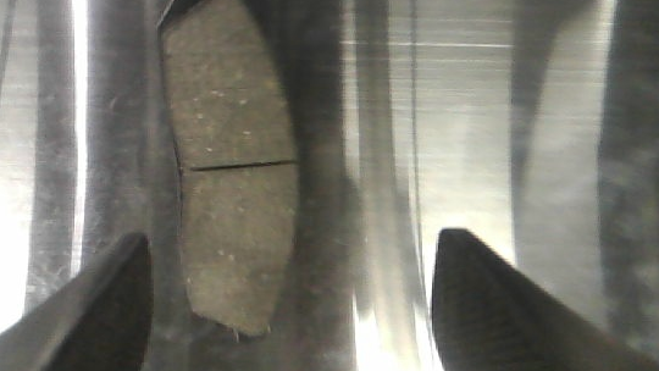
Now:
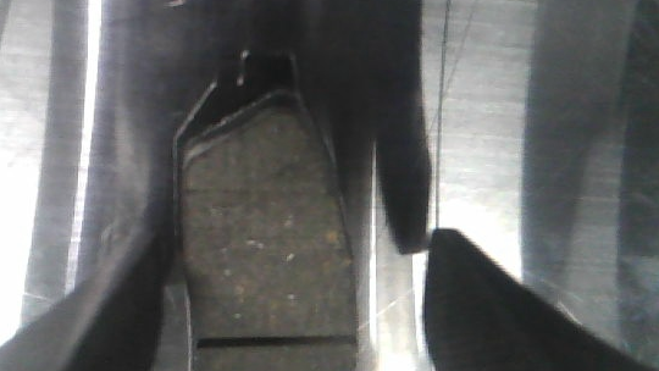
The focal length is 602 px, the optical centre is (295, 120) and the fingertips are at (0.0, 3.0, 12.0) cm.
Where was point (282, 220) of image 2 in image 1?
[235, 74]
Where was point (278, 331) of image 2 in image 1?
[240, 160]
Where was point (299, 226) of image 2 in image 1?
[247, 78]
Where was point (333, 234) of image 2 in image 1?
[271, 83]
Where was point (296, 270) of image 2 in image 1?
[248, 112]
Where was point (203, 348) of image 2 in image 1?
[187, 177]
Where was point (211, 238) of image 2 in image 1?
[186, 90]
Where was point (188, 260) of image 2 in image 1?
[171, 108]
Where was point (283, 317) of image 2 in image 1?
[242, 149]
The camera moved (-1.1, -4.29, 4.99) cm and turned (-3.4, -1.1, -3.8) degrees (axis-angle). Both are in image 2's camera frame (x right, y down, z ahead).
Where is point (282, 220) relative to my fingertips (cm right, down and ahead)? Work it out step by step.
In image 1: (235, 74)
Lens distortion: small
Without the rotation = (235, 74) rotated by (3.4, 1.1, 3.8) degrees = (251, 34)
Parallax in y = 34 - 220 = -186 px
Pixels from centre = 34 - 120 = -86 px
Depth = (focal length × move down - pixels from centre × move ahead) / parallax = (602 × (-4.29) - (-86) × 4.99) / (-186) = (-2582.58 - (-429.14)) / (-186) = -2153.44 / (-186) = 11.6 cm
Right of the camera = (x - centre x) × depth / focal length = (282 - 295) × 11.6 / 602 = -0.3 cm
Down from the camera = (y - centre y) × depth / focal length = (220 - 120) × 11.6 / 602 = 1.9 cm
From the fingertips = (right, down, depth) - fingertips = (-0.3, 1.9, 11.6) - (0.0, 3.0, 12.0) = (-0.3, -1.1, -0.4) cm
Is that point where the fingertips would close? maybe
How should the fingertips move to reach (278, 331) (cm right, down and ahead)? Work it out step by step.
In image 1: (240, 160)
Lens distortion: small
Without the rotation = (240, 160) rotated by (3.4, 1.1, 3.8) degrees = (250, 121)
Parallax in y = 121 - 331 = -210 px
Pixels from centre = 121 - 120 = 1 px
Depth = (focal length × move down - pixels from centre × move ahead) / parallax = (602 × (-4.29) - 1 × 4.99) / (-210) = (-2582.58 - 4.99) / (-210) = -2587.57 / (-210) = 12.3 cm
Right of the camera = (x - centre x) × depth / focal length = (278 - 295) × 12.3 / 602 = -0.3 cm
Down from the camera = (y - centre y) × depth / focal length = (331 - 120) × 12.3 / 602 = 4.3 cm
From the fingertips = (right, down, depth) - fingertips = (-0.3, 4.3, 12.3) - (0.0, 3.0, 12.0) = (-0.3, 1.3, 0.3) cm
Is that point where the fingertips would close? maybe
